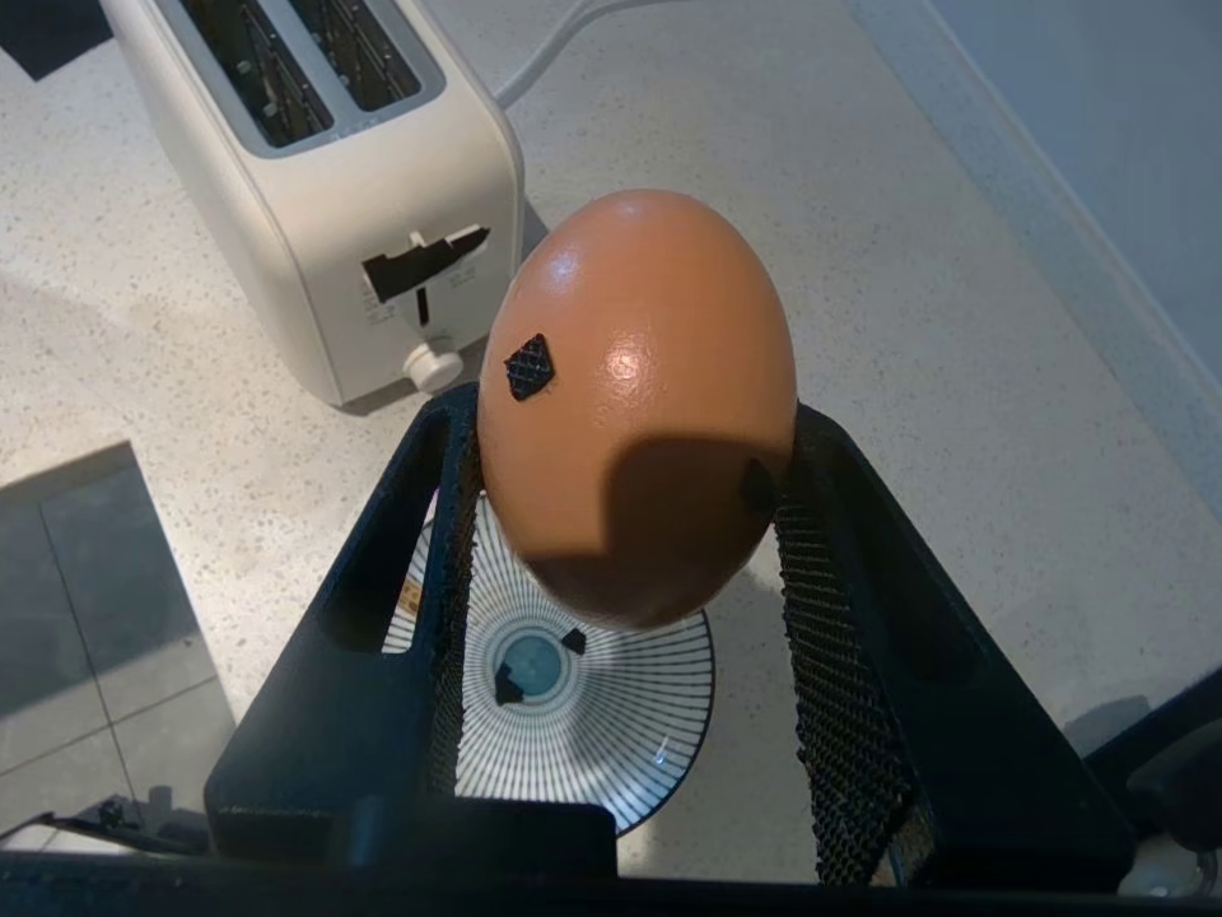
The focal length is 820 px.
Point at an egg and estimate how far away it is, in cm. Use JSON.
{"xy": [635, 317], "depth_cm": 9.4}
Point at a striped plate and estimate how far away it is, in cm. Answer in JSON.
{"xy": [559, 727], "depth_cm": 42.0}
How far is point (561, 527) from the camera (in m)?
0.101
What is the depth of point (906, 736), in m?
0.074
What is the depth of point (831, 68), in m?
0.593
